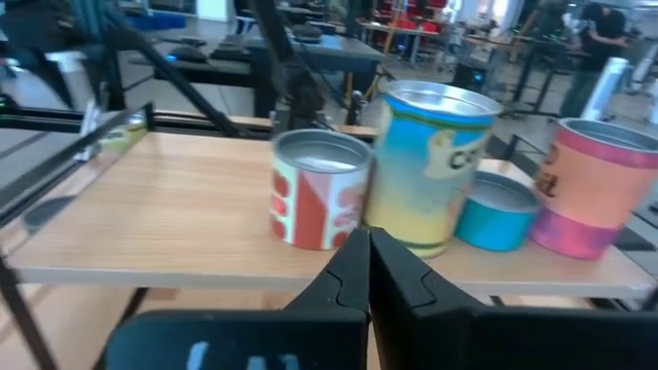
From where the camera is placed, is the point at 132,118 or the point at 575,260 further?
the point at 132,118

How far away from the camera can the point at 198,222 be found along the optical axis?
227 millimetres

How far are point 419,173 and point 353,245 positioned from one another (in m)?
0.111

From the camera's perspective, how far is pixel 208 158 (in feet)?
1.018

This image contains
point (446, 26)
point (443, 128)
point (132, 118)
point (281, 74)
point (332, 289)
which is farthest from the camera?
point (446, 26)

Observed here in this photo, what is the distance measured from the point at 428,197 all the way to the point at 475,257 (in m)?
0.066

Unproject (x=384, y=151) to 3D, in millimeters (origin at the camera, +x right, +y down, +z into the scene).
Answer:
(31, -22, 202)

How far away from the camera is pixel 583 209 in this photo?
0.221 metres

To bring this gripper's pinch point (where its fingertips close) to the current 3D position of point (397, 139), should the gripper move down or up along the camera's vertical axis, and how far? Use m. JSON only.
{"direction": "up", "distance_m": 0.046}

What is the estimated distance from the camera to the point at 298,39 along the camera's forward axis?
1.207 meters

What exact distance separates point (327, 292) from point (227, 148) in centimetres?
29.4

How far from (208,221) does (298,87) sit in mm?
451

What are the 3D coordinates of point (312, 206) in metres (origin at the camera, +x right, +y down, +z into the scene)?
(-0.013, 0.011, 0.199)

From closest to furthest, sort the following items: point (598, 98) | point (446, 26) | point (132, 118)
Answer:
point (132, 118) → point (598, 98) → point (446, 26)

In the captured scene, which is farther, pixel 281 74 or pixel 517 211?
pixel 281 74

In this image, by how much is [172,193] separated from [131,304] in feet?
0.525

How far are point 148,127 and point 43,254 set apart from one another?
18.9 cm

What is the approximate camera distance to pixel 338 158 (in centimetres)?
22.4

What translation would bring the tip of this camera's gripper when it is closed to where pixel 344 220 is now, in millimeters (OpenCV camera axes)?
(-3, 2, 101)

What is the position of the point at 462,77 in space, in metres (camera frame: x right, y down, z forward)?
(1.608, -1.376, 4.150)

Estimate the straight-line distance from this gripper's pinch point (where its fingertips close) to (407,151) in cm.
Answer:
9.3

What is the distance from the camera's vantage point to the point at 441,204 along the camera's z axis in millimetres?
198

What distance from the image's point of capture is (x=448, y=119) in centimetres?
17.3

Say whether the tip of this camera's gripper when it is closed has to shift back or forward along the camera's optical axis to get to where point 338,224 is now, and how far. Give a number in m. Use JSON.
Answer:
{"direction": "forward", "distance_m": 0.100}

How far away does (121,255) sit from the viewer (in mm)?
192

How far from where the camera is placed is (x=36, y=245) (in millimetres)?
189

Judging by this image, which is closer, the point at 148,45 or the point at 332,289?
the point at 332,289
